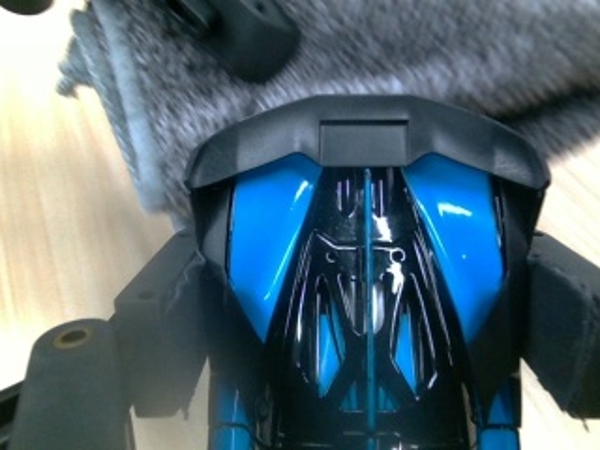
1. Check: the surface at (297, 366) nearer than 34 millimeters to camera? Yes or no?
no
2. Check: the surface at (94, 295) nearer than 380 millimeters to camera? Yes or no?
yes
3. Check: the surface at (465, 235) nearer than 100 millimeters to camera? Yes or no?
yes
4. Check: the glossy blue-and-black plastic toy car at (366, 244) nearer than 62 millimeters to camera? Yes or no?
no
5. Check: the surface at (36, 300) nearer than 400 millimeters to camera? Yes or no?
yes
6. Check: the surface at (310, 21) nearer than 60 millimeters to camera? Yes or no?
no
